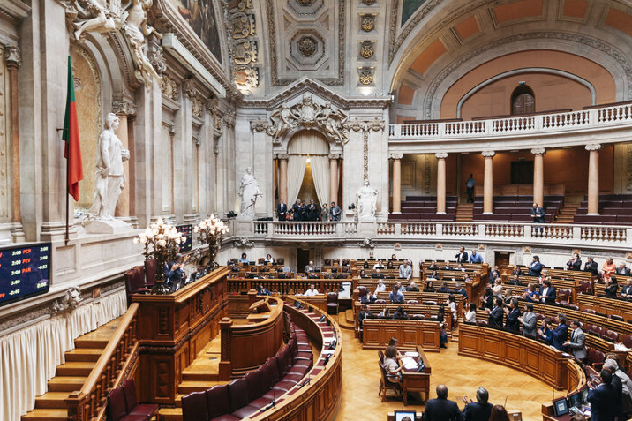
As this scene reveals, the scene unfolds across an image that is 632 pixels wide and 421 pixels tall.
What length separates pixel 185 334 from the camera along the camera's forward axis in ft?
27.6

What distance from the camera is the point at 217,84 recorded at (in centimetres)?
1824

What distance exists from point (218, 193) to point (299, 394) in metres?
15.4

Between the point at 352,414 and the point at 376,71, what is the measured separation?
61.8ft

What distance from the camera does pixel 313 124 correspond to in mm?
22903

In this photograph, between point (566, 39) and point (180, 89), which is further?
point (566, 39)

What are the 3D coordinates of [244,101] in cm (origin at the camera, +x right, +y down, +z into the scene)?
(-366, -555, 2267)

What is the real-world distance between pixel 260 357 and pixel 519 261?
1413cm

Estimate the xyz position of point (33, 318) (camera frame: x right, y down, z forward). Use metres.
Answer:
(-4.28, 1.63, 6.72)

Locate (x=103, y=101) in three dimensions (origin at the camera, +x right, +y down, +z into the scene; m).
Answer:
(-5.31, -2.73, 11.09)

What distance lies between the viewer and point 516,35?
79.2 feet

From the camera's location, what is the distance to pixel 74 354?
737cm

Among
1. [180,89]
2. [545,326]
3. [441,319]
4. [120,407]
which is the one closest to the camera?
[120,407]

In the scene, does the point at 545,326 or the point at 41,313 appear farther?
the point at 545,326

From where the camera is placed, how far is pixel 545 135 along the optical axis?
2040 cm

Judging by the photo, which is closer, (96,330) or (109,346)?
(109,346)

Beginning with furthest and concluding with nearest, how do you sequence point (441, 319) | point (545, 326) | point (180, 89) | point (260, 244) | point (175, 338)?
point (260, 244) → point (180, 89) → point (441, 319) → point (545, 326) → point (175, 338)

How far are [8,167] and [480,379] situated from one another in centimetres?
962

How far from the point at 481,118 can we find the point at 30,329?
21.0 meters

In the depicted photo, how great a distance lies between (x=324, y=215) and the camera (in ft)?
74.1

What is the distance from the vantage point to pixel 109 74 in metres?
11.1

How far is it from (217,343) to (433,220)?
575 inches

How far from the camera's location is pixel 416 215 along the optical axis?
2286 cm
